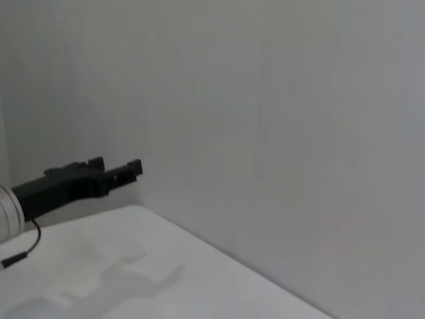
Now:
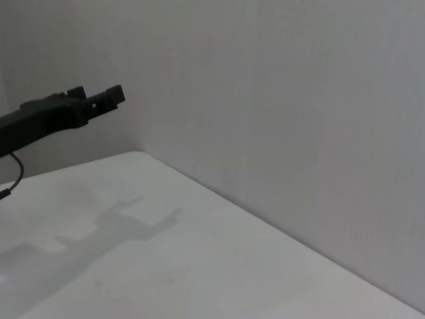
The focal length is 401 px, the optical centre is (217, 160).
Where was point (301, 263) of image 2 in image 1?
out of view
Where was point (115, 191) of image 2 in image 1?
[118, 247]
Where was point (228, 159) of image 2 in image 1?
[230, 216]
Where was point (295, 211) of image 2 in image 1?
[297, 268]
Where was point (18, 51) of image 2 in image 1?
[25, 107]
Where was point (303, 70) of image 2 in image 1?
[302, 134]
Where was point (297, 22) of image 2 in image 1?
[297, 91]
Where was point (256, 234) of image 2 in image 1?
[259, 292]
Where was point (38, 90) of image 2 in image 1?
[42, 144]
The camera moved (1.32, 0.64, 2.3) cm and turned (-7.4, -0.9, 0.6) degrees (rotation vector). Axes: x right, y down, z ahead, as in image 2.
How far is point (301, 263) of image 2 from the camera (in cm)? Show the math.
Same point in image 1: out of view, so can't triangulate
Depth ≈ 47.1 cm
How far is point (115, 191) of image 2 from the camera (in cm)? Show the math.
Same point in image 1: (118, 247)
Lens distortion: small
With the camera's turn undone = (118, 247) rotated by (7.4, 0.9, -0.6) degrees = (127, 195)
Shift in x = 127 − 115 = 12 px
Pixels from centre = 127 − 217 = -90 px
Depth = (focal length × move right − pixels from centre × move ahead) ÷ shift = (401 × 1.32 − (-90) × 2.3) ÷ 12 = (529.32 − (-207)) ÷ 12 = 736.32 ÷ 12 = 61.4 cm
